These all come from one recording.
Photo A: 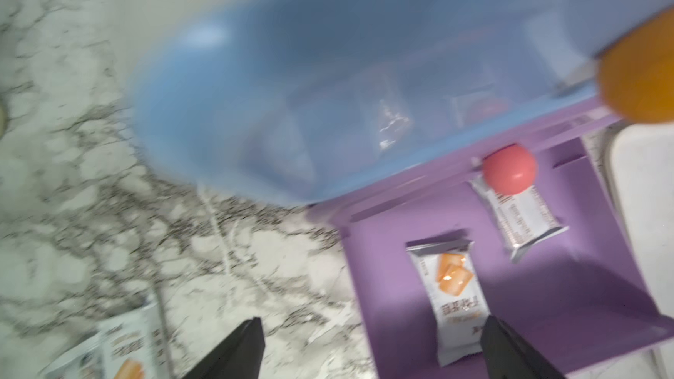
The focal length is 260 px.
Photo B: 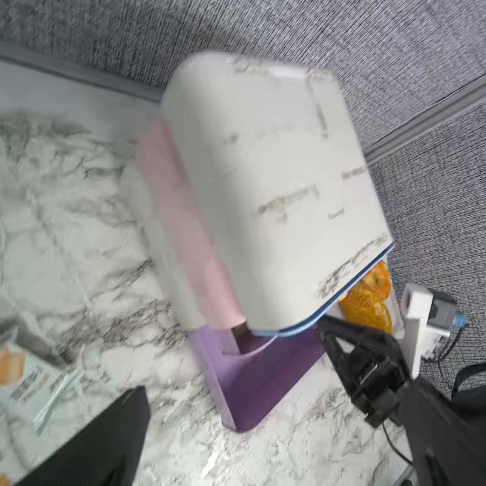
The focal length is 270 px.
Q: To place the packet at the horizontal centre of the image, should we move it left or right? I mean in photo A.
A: left
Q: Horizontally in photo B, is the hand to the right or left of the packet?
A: right
